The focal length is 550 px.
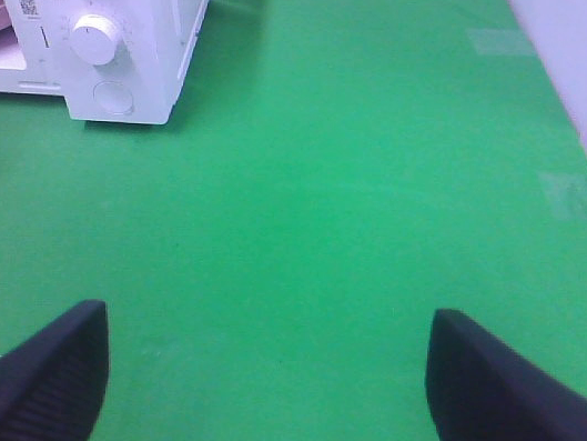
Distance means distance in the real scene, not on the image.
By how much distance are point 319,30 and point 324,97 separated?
0.431 ft

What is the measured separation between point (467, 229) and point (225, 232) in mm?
199

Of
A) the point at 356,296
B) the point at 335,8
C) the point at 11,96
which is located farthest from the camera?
the point at 335,8

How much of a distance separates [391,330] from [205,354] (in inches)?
5.14

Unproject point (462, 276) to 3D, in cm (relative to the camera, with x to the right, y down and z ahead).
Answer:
(12.9, 4.2, 43.2)

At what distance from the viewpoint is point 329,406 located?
361 mm

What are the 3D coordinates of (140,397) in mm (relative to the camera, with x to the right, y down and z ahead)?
(-99, 113, 361)

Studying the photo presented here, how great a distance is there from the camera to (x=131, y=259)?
1.415ft

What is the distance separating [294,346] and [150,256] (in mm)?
135

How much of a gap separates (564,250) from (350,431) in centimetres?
23.1

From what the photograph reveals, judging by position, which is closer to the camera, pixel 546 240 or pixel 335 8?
pixel 546 240

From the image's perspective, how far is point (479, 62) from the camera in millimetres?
624

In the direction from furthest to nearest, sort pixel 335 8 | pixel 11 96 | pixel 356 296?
pixel 335 8 > pixel 11 96 > pixel 356 296

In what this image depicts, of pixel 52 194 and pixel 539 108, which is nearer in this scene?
pixel 52 194

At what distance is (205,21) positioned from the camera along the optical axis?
66.9 cm

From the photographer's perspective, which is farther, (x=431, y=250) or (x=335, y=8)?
(x=335, y=8)

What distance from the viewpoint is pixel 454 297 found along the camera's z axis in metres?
0.419

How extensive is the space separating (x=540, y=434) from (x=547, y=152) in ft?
1.632

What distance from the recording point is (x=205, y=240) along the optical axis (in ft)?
1.462

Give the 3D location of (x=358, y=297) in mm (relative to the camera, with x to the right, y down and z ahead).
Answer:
(48, 57, 416)

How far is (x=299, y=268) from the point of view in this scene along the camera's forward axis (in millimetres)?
431

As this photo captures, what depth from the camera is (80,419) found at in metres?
0.103

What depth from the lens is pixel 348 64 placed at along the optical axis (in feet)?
2.019
